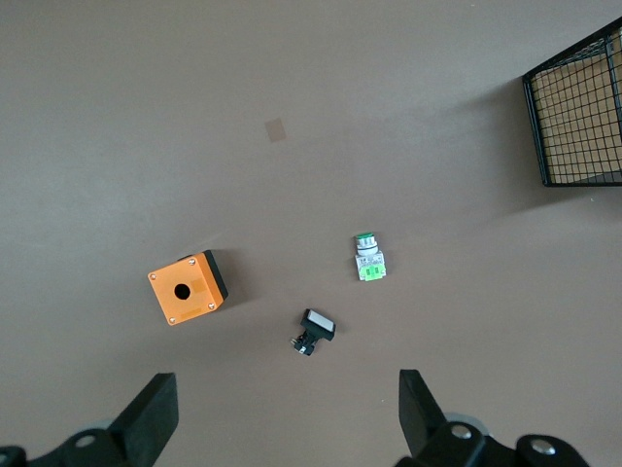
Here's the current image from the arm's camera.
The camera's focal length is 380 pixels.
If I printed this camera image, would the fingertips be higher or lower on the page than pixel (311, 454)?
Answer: Higher.
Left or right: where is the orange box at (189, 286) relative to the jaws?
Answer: Left.
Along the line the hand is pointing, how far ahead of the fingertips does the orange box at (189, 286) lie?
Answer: ~13.0 inches.
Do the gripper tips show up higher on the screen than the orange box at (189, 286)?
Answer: No.
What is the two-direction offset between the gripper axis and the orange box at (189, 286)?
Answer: Left by 6.1 inches / down by 1.2 inches.
